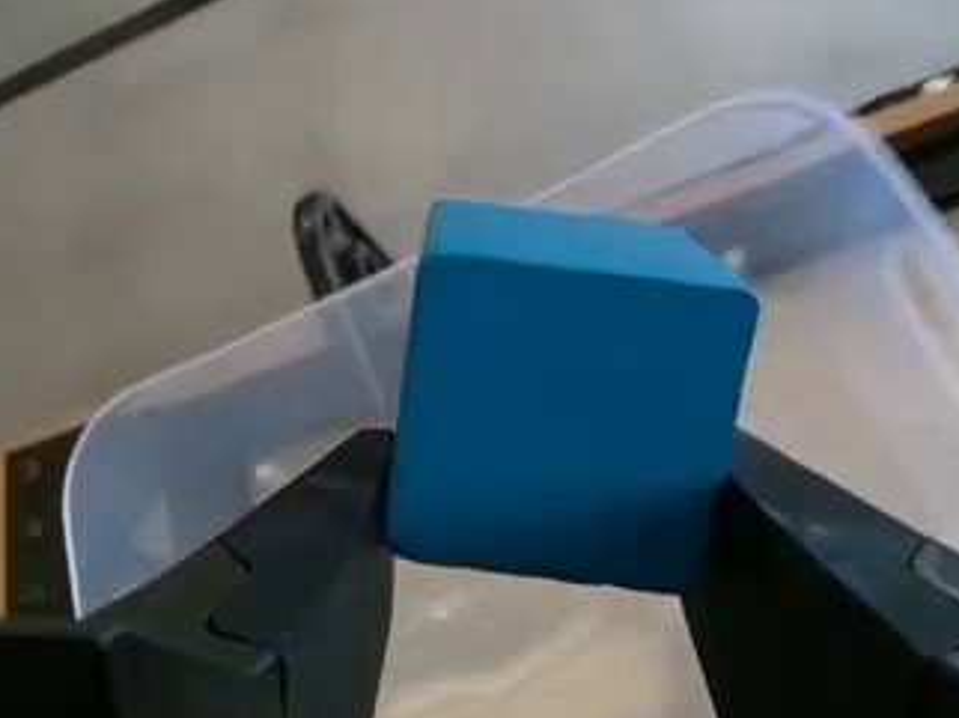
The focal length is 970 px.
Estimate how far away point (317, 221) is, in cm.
29.9
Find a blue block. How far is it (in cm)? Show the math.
Position in the image: (576, 382)
Opposite edges: (406, 374), (733, 418)
Span in pixels = √((733 − 406)² + (418 − 374)²) = 330 px
True span ≈ 2.9 cm
Depth = focal length × true span / span in pixels = 970 × 2.9 / 330 = 8.5 cm
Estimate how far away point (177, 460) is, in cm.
25.3
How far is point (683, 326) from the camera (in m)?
0.083
